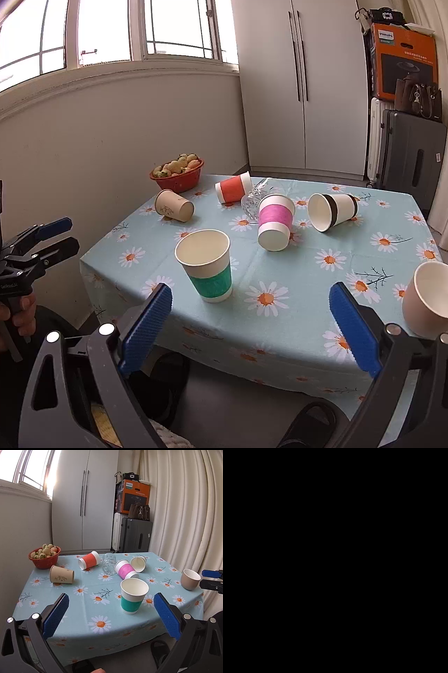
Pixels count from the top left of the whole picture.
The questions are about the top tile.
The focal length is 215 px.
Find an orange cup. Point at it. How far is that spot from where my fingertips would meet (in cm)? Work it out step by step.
Where the fingertips would meet: pixel (250, 288), depth ≈ 12.9 cm
Orange cup: pixel (233, 188), depth ≈ 52.5 cm
Forward = object depth - fingertip depth = 52.5 - 12.9 = 39.6 cm
Right of the fingertips ≈ -3.9 cm
Down from the fingertips ≈ -13.9 cm
Straight-line distance = √(forward² + right² + down²) = √(39.6² + (-3.9)² + (-13.9)²) = 42.1 cm
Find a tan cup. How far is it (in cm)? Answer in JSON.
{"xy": [174, 205], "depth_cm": 48.3}
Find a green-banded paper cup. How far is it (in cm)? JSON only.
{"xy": [207, 265], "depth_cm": 25.1}
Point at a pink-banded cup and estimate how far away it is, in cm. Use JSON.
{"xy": [275, 222], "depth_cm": 36.6}
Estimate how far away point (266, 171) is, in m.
1.862
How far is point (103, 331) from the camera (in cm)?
6.5
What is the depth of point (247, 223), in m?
0.475
